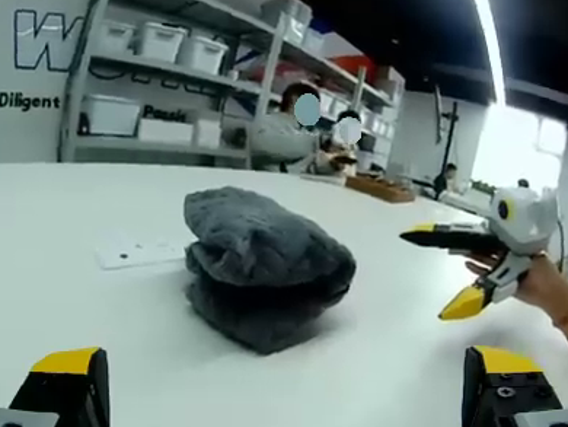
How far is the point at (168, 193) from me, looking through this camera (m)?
0.633 m
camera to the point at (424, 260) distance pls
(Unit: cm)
56.3 cm
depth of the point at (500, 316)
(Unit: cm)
36.1 cm
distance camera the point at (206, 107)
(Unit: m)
2.848 m
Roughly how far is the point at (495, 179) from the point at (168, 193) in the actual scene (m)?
5.746 m
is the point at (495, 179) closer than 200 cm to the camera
no
